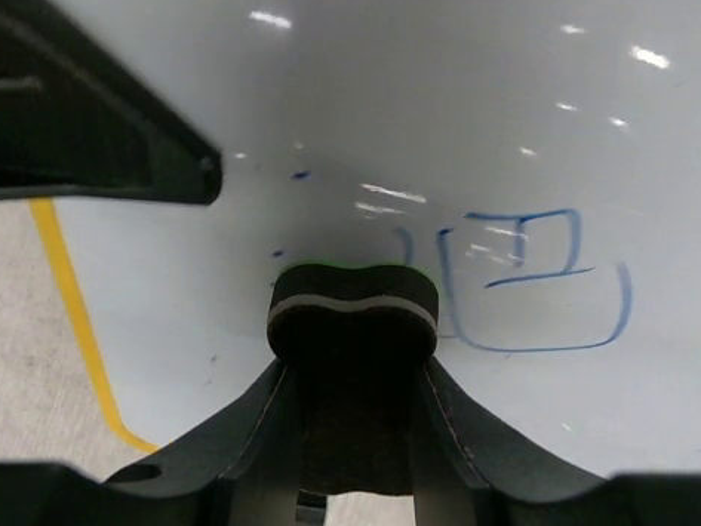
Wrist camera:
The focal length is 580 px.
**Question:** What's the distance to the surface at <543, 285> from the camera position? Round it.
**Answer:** 0.14m

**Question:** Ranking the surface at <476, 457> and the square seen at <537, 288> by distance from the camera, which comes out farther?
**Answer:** the square seen at <537, 288>

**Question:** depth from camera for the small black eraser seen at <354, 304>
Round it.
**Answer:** 0.13m

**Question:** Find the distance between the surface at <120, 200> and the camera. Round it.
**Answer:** 0.12m

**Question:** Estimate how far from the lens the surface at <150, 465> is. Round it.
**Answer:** 0.07m

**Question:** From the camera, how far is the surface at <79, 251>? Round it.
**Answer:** 0.15m

